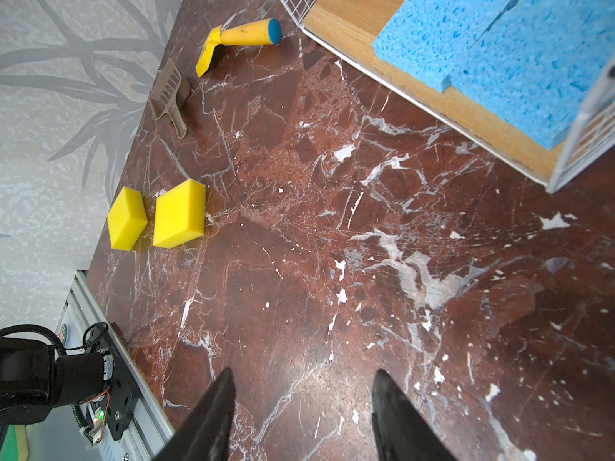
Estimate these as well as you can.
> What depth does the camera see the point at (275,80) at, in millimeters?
331
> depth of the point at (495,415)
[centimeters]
15.3
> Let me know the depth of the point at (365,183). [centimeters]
23.0
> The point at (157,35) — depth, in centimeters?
61.4
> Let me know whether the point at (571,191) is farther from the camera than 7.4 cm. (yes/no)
yes
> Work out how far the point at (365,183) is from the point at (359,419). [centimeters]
17.4
